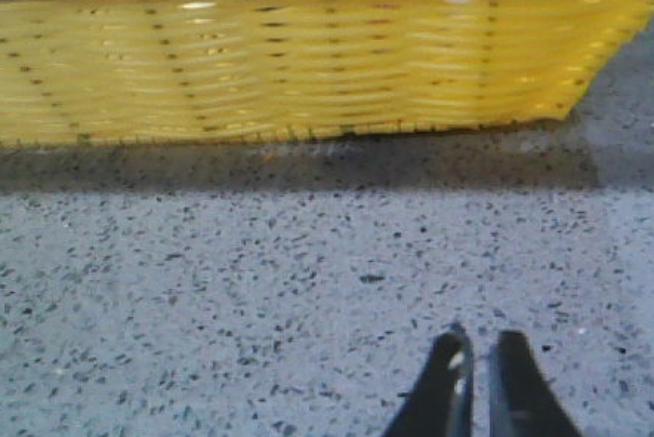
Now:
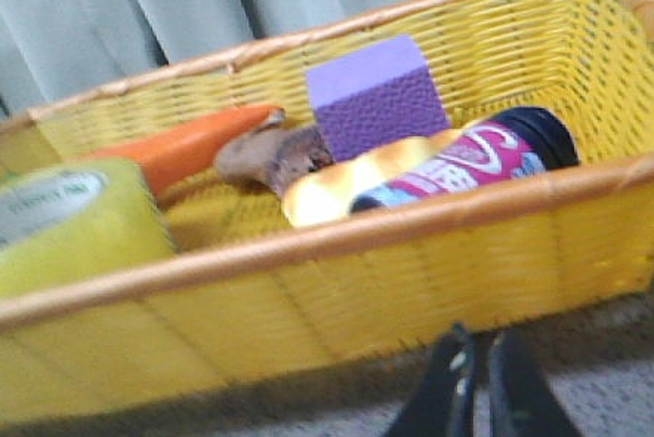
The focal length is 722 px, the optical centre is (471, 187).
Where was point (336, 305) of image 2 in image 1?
[221, 66]
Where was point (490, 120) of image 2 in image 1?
out of view
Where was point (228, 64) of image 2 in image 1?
out of view
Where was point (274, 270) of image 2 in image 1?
[150, 1]
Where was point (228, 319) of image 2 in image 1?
[87, 56]
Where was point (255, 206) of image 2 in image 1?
out of view
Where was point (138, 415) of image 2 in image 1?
out of view
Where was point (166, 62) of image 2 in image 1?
out of view
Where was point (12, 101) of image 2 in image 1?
out of view
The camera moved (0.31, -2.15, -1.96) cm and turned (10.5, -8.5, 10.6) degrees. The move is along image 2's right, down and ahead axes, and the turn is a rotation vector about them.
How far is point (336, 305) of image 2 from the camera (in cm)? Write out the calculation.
Same point in image 1: (221, 66)
Lens distortion: small
With the camera's turn undone = (221, 66) rotated by (-10.5, 8.5, -10.6) degrees = (332, 237)
Parallax in y = 237 - 305 = -68 px
Pixels from centre = 237 - 187 = 50 px
Depth = (focal length × move down - pixels from centre × move ahead) / parallax = (722 × (-2.15) - 50 × (-1.96)) / (-68) = (-1552.3 - (-98)) / (-68) = -1454.3 / (-68) = 21.4 cm
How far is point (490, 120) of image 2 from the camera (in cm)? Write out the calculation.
Same point in image 1: out of view, so can't triangulate
Estimated depth ≈ 27.0 cm
